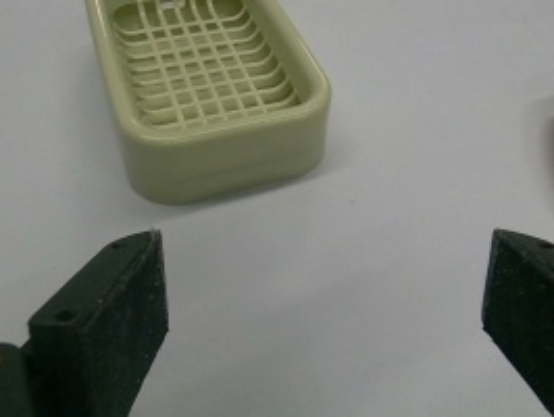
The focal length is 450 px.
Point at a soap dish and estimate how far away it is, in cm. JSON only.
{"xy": [219, 90], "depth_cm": 20.2}
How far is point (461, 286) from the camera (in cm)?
17.1
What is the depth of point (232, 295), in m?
0.16
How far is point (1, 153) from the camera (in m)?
0.19
